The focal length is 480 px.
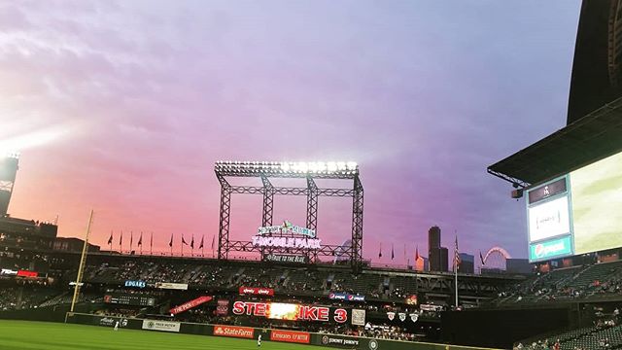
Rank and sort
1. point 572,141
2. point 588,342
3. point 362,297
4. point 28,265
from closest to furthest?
point 588,342, point 572,141, point 362,297, point 28,265

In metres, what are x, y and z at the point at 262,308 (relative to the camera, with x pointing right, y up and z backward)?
(-5.55, -15.41, -55.91)

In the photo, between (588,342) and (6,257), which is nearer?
(588,342)

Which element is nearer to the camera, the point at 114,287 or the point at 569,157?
the point at 569,157

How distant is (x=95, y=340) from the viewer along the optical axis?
28.6 meters

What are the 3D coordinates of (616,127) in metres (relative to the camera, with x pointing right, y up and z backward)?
(21.77, 3.36, -34.53)

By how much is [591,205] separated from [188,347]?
90.7 feet

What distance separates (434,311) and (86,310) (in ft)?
136

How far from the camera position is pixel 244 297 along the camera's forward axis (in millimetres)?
63156

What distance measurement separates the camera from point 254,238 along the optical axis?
63.4 m

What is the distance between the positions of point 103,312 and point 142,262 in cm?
1204

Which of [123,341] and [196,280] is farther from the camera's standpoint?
[196,280]

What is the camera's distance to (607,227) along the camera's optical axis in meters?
30.7

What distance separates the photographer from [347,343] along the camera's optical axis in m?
40.1

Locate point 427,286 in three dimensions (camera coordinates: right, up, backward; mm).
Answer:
(16097, -15423, -67188)

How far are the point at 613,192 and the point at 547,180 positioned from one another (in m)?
7.17

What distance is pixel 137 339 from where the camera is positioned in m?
32.5

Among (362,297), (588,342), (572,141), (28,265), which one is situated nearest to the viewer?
(588,342)

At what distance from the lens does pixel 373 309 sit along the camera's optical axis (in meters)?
56.8

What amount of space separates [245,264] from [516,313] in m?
39.6

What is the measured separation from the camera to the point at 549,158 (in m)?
42.0

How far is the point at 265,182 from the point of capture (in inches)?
2554

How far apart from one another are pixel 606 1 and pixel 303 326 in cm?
4377
